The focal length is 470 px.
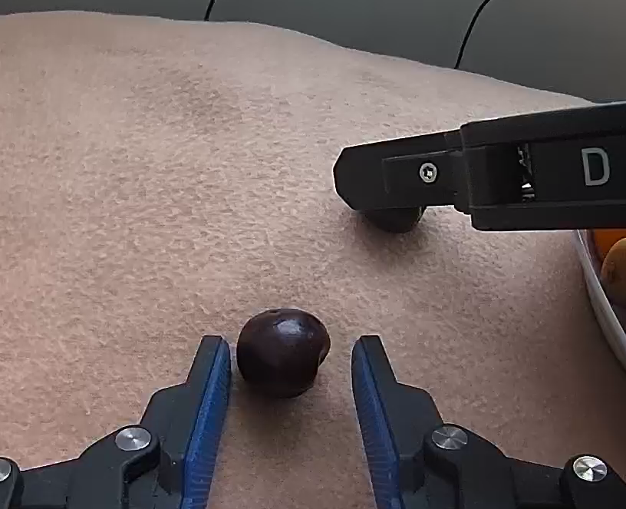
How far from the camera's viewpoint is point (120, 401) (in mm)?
112

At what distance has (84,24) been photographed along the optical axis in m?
0.198

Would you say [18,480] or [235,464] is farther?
[235,464]

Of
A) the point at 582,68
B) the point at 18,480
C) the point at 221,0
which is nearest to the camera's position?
the point at 18,480

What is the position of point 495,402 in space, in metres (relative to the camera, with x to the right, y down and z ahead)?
(0.061, 0.050, 0.144)

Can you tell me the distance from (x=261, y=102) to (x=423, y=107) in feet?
0.294

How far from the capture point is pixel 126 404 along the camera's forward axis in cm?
11.2

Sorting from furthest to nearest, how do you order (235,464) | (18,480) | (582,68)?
(582,68)
(235,464)
(18,480)

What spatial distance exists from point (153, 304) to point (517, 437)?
0.124 meters

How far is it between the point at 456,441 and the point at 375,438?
0.060 feet

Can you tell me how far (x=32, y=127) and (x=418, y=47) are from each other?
1.188 feet

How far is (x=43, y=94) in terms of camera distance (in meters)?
0.163

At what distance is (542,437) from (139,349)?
5.27 inches

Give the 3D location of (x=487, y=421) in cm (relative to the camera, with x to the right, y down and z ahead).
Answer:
(5.7, 5.5, 14.0)

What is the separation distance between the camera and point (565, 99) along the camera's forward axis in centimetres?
30.9

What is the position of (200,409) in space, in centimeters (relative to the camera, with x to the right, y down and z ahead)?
(-2.3, 3.2, 9.3)

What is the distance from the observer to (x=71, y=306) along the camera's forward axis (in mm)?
122

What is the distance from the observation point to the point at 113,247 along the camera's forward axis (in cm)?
13.6

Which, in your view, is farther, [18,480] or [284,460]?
[284,460]

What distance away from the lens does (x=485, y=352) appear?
0.510ft

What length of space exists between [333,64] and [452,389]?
0.171 meters

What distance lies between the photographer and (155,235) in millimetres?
144

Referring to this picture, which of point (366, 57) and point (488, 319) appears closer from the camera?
point (488, 319)
